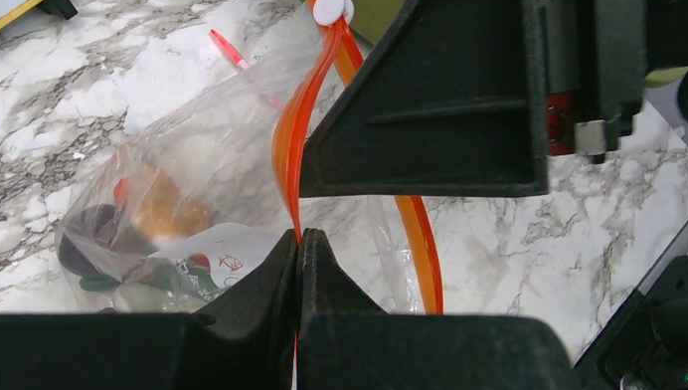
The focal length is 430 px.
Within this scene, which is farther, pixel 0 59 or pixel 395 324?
pixel 0 59

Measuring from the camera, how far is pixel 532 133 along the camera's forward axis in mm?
109

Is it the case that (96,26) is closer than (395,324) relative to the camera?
No

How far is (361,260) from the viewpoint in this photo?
1.257 ft

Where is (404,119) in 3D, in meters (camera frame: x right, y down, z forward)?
(0.017, -0.022, 0.127)

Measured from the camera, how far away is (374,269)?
38.5 cm

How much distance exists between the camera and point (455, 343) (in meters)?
0.033

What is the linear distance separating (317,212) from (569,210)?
290 mm

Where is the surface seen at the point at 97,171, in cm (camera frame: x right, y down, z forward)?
(-19.6, -1.9, 33.2)

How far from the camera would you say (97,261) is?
0.289 metres

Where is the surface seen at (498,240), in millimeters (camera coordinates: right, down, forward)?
(154, 45, 440)

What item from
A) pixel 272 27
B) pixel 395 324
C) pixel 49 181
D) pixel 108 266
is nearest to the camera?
pixel 395 324

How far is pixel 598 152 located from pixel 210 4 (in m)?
0.408

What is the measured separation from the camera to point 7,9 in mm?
319

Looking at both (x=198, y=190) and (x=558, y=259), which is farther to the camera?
(x=558, y=259)

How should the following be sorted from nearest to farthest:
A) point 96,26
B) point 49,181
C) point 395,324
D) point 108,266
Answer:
point 395,324 → point 108,266 → point 49,181 → point 96,26

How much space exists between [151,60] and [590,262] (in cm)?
48.6

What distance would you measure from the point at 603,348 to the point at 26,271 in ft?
1.675

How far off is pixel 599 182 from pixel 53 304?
55.8cm

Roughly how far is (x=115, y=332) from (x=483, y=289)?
1.370 ft

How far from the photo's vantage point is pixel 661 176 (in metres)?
0.556

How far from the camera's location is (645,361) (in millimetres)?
441

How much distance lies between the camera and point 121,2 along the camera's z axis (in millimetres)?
389
